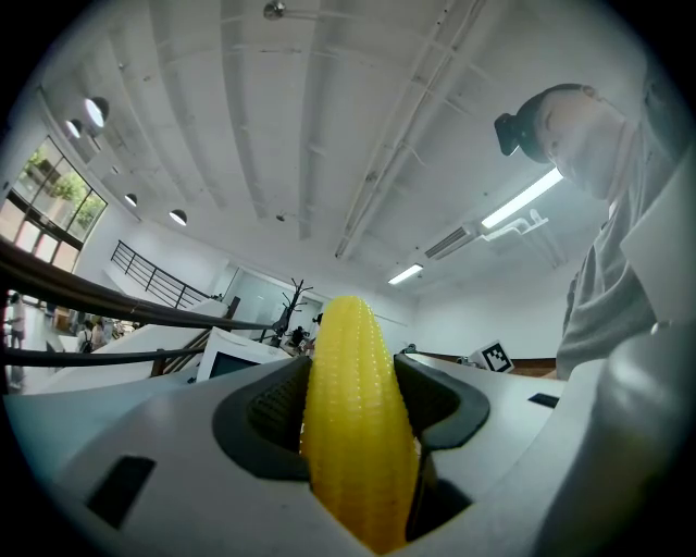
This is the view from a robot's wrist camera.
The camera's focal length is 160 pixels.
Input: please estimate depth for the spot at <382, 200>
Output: approximately 268.1 centimeters
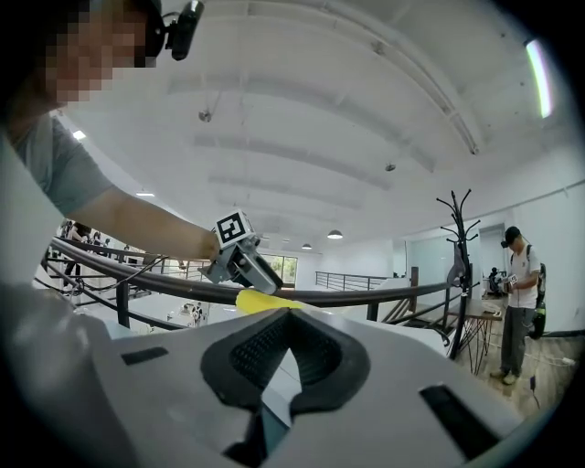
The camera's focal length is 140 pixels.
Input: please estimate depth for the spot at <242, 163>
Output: approximately 325.3 centimeters
